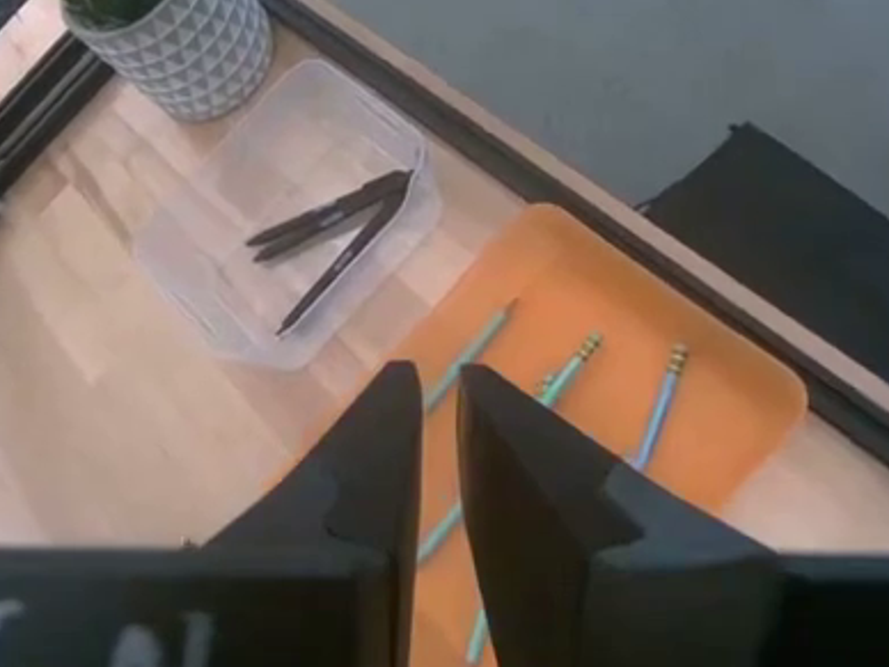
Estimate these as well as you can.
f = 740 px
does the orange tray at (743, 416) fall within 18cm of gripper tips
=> no
